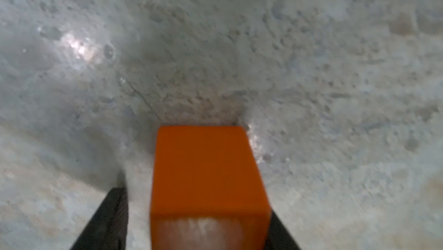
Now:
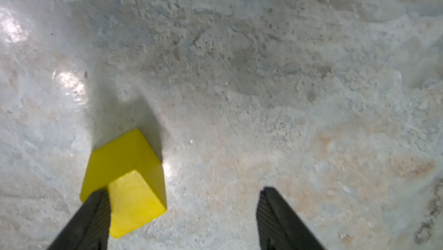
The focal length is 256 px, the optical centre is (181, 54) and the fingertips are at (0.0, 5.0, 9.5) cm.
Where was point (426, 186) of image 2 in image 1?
out of view
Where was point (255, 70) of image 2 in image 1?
[322, 135]
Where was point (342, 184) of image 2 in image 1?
out of view
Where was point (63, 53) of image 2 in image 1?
[94, 173]
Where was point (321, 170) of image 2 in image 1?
out of view
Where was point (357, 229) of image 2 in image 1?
out of view
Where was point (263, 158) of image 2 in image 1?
[355, 219]
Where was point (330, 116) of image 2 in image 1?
out of view
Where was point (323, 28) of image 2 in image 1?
[415, 64]
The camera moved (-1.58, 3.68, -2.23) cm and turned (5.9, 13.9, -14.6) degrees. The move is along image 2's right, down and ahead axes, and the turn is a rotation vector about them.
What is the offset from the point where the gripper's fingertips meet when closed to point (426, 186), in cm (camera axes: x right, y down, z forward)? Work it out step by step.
Match in image 1: out of view, so can't triangulate
Depth by eye: about 15.9 cm
Right of the camera: about 15.3 cm
Down from the camera: about 7.7 cm
Offset = (right, down, depth) - fingertips = (15.3, 7.7, 15.9) - (0.0, 5.0, 9.5) = (15.3, 2.7, 6.4) cm
Would closing now pinch that exact spot? no
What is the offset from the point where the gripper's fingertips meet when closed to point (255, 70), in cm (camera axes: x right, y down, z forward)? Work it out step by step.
Match in image 1: (322, 135)
Lens distortion: small
Corrected for the turn = (322, 135) rotated by (-5.9, -13.9, 14.6) degrees = (228, 181)
Shift in y = 181 - 70 = 111 px
Pixels from centre = 181 - 54 = 127 px
Depth = (focal length * move down - pixels from centre * move ahead) / shift = (256 * 3.68 - 127 * (-2.23)) / 111 = (942.08 - (-283.21)) / 111 = 1225.29 / 111 = 11.0 cm
Right of the camera = (x - centre x) * depth / focal length = (255 - 181) * 11.0 / 256 = 3.2 cm
Down from the camera = (y - centre y) * depth / focal length = (70 - 54) * 11.0 / 256 = 0.7 cm
Offset = (right, down, depth) - fingertips = (3.2, 0.7, 11.0) - (0.0, 5.0, 9.5) = (3.2, -4.3, 1.5) cm
Would closing now pinch that exact spot? no
